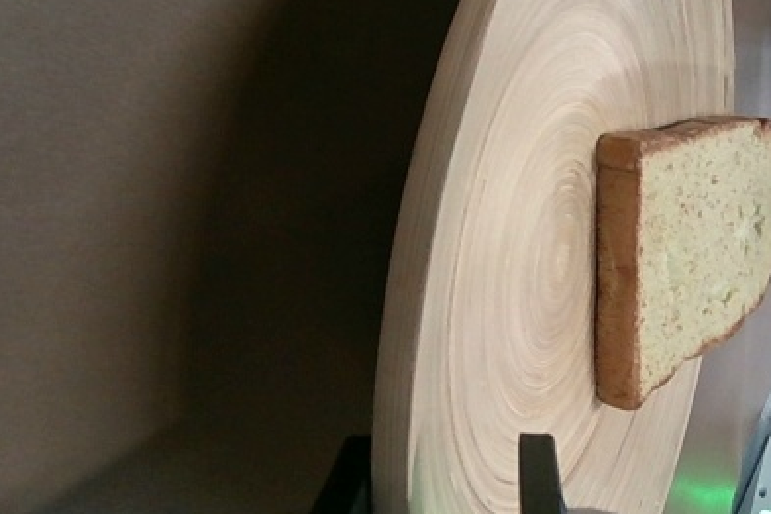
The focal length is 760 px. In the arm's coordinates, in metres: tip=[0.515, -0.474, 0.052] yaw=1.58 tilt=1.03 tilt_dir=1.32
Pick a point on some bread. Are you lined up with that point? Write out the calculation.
Bread: at (693, 187)
Spot straight below the gripper: (300, 415)
Gap right in the image: about 0.167 m
Gap up in the image: about 0.019 m
Image right, in the arm's axes = (cos(yaw), sin(yaw)) = (cos(1.58), sin(1.58)) = (-0.009, 1.000)
Image up, in the arm's axes = (-sin(yaw), cos(yaw)) = (-1.000, -0.009)
Move = gap right * image right + gap up * image up = 0.167 * (-0.009, 1.000) + 0.019 * (-1.000, -0.009) = (-0.021, 0.167) m
New position = tip + move = (0.515, -0.474) + (-0.021, 0.167) = (0.494, -0.307) m
Distance to move = sqrt((-0.021)^2 + 0.167^2) = 0.168 m
Lined up (within 0.02 m)? 0.168 >= 0.02, so no
